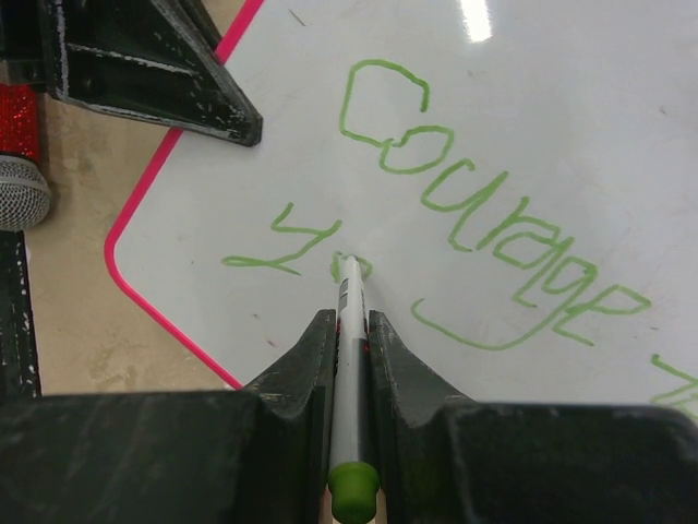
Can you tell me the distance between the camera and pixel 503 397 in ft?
0.716

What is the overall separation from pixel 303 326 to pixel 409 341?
0.056 metres

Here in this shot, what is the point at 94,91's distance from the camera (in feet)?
0.602

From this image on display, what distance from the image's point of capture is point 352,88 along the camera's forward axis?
174 millimetres

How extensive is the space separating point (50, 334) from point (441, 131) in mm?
321

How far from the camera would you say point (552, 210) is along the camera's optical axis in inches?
6.91

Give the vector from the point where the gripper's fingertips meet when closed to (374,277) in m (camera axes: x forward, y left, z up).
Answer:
(0.058, -0.009, 0.014)

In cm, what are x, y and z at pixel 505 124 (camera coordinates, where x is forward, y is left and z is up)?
(16.7, -5.8, 5.6)

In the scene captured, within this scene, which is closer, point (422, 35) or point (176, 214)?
point (422, 35)

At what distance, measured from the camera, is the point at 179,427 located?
0.033 m

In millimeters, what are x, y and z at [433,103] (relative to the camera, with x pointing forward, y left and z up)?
(169, -30, 65)

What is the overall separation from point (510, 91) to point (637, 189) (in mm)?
62

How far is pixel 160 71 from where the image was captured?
17.8cm

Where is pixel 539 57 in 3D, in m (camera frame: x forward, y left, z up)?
(0.155, -0.066, 0.077)

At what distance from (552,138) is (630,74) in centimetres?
3.2

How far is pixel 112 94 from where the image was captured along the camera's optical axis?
186 mm

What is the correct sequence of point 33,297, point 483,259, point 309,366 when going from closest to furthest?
1. point 309,366
2. point 483,259
3. point 33,297

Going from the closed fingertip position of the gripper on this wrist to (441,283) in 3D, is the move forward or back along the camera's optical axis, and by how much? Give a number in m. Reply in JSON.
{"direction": "forward", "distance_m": 0.051}

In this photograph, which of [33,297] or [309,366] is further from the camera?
[33,297]

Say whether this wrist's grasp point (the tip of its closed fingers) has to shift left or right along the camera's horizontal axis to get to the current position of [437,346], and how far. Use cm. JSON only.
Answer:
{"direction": "right", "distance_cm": 4.1}

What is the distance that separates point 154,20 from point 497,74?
135 millimetres

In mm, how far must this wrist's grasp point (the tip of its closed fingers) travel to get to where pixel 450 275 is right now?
67

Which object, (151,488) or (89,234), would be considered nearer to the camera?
(151,488)

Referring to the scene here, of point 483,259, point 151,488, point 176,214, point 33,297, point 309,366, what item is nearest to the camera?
point 151,488

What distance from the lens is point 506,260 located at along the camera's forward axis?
0.619ft

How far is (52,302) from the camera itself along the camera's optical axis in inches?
12.79

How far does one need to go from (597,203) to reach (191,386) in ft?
0.929
